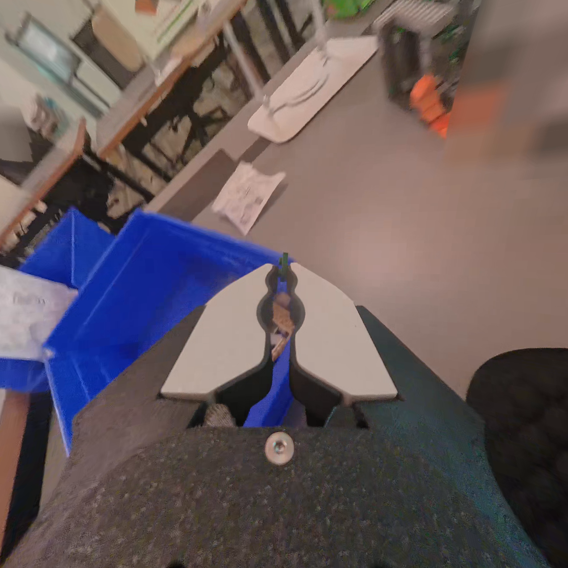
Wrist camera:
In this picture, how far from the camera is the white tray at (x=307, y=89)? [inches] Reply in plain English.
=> Along the camera's viewing axis, the white tray at (x=307, y=89) is 16.1 in out.
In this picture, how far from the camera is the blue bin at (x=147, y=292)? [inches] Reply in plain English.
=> Along the camera's viewing axis, the blue bin at (x=147, y=292) is 14.3 in out.
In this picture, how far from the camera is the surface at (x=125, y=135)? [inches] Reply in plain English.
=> Along the camera's viewing axis, the surface at (x=125, y=135) is 51.3 in out.
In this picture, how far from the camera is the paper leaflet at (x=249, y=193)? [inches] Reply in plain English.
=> Along the camera's viewing axis, the paper leaflet at (x=249, y=193) is 14.0 in out.
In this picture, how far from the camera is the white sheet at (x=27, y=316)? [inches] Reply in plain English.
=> Along the camera's viewing axis, the white sheet at (x=27, y=316) is 15.9 in out.
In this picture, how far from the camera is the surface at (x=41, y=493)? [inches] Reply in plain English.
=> Along the camera's viewing axis, the surface at (x=41, y=493) is 13.6 in out.
